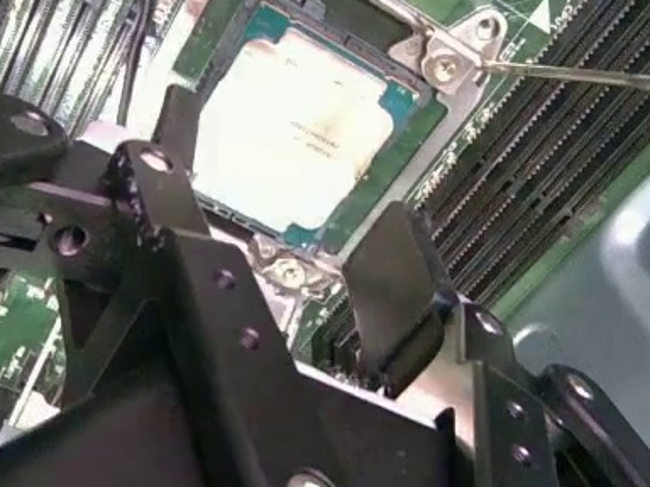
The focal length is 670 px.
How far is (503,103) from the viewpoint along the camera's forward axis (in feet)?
0.576

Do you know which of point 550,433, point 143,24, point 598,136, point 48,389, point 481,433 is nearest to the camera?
point 481,433

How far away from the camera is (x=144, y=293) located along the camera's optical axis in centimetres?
9.3

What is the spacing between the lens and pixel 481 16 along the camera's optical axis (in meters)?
0.162

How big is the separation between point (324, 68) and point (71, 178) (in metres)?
0.075

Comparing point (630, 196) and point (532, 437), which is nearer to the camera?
point (532, 437)

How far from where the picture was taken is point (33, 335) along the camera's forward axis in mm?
207

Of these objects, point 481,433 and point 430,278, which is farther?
point 430,278

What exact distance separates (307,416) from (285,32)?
0.105 m

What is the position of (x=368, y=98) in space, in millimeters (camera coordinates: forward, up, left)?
(165, 35, -10)

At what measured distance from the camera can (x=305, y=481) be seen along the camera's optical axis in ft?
0.219

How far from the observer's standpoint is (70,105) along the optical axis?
0.164 meters

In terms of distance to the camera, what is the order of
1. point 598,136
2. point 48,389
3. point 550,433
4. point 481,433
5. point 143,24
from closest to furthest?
point 481,433
point 550,433
point 143,24
point 598,136
point 48,389

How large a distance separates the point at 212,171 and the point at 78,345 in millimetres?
77

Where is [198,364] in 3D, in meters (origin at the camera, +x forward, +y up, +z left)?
(0.075, -0.014, 0.014)

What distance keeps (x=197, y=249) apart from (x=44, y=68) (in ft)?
0.317

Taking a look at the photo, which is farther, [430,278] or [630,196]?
[630,196]

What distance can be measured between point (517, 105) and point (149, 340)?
0.117 metres

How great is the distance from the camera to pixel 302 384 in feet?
0.258

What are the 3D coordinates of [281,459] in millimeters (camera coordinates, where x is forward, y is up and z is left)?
(67, -21, 4)

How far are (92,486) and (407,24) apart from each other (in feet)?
0.433

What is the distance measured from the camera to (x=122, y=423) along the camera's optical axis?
2.72 inches

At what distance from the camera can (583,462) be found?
0.368 feet
